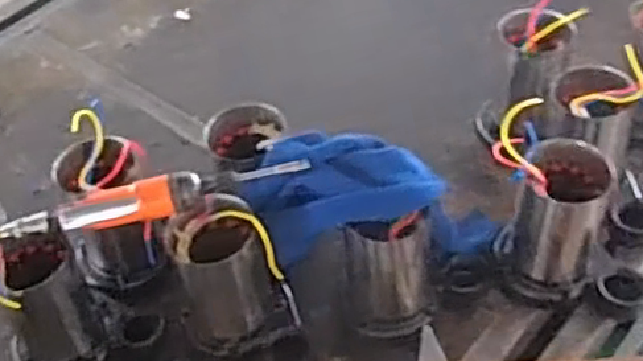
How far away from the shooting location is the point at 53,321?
0.905 meters

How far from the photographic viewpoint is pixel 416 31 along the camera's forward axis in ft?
4.456

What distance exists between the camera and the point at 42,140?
3.966 ft

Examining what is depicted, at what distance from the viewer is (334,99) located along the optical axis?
1.272 metres

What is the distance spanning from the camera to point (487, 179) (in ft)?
3.696

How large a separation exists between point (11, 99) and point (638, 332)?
1.301 m

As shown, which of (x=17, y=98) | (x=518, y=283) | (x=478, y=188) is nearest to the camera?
(x=518, y=283)

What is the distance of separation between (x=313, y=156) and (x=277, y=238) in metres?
0.091

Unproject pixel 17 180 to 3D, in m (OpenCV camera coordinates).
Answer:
(-0.420, 0.000, 1.173)

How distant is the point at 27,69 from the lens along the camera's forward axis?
4.273 ft

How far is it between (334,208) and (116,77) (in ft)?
1.886

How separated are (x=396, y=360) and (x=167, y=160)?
0.416 m

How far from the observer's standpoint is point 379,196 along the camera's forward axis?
84.3 centimetres

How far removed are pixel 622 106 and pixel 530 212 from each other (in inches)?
6.84

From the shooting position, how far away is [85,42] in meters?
1.342

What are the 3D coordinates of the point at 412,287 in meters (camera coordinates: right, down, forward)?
(0.097, 0.114, 0.901)

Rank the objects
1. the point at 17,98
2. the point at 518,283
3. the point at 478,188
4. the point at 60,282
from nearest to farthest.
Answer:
1. the point at 60,282
2. the point at 518,283
3. the point at 478,188
4. the point at 17,98

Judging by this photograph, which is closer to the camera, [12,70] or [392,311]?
[392,311]

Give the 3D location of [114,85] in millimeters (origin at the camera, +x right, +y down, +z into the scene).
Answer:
(-310, -142, 1268)

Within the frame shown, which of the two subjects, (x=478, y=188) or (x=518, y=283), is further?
(x=478, y=188)

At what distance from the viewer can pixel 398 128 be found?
1.212 meters

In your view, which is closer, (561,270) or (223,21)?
(561,270)

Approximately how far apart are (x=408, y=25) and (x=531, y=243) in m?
0.563
